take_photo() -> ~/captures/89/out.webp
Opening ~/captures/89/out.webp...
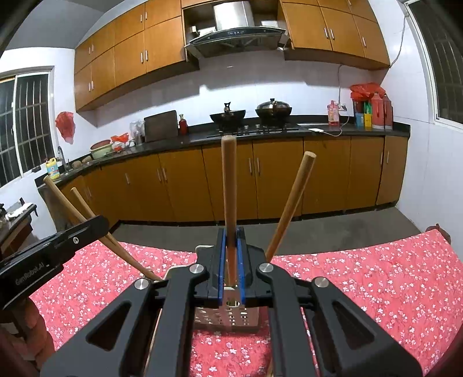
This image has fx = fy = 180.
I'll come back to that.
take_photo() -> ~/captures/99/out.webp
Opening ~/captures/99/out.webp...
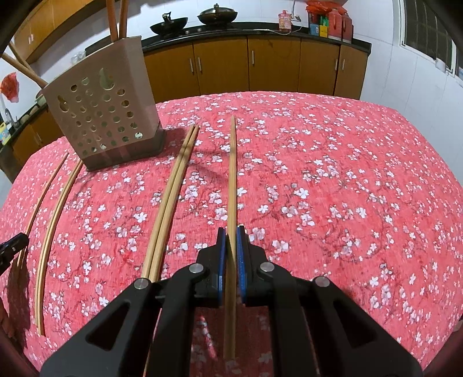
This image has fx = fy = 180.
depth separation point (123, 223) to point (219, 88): 1.0 m
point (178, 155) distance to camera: 0.2 m
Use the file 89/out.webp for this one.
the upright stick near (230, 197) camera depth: 0.1 m
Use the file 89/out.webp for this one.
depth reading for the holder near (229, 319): 0.2 m
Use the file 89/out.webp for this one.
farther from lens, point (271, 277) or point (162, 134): point (162, 134)
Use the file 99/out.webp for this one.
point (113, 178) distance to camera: 0.2 m
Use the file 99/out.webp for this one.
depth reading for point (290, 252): 0.1 m
